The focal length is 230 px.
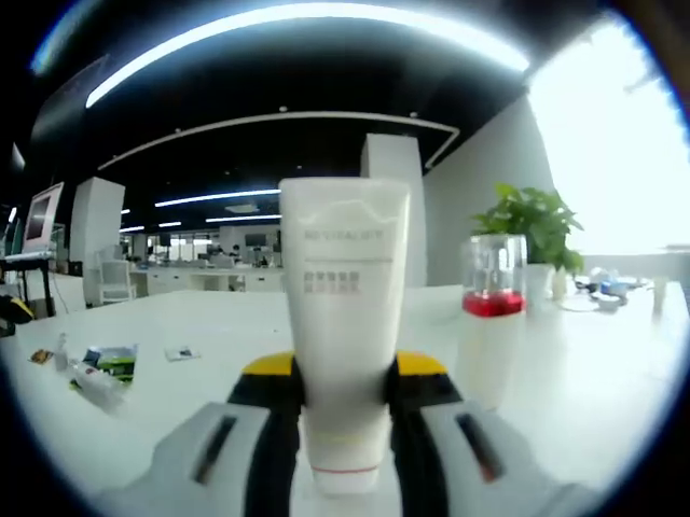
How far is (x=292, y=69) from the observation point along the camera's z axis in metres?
1.660

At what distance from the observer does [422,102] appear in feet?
7.011

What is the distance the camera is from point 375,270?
86 mm

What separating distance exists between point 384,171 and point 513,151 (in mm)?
1649

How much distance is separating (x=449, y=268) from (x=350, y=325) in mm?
3566

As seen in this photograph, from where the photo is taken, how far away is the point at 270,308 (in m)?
0.677

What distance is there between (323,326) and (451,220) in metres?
3.575

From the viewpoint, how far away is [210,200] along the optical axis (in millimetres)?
4885

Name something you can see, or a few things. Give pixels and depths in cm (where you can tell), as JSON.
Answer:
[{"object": "white squeeze tube", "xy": [345, 323], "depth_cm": 8.5}, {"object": "white table", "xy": [604, 377]}]

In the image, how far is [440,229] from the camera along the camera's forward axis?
3.558 meters

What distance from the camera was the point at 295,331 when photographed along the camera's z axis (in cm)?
8.8

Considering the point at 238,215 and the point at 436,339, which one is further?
the point at 238,215

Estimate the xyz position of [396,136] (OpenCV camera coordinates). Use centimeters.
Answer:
(72.6, -165.0, 277.1)

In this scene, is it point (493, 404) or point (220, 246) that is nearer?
point (493, 404)

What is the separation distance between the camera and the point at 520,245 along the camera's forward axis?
0.358ft

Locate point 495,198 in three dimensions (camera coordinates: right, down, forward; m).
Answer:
(1.751, -0.652, 2.132)

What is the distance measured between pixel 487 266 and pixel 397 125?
10.293 feet

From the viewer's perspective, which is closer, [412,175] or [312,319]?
[312,319]
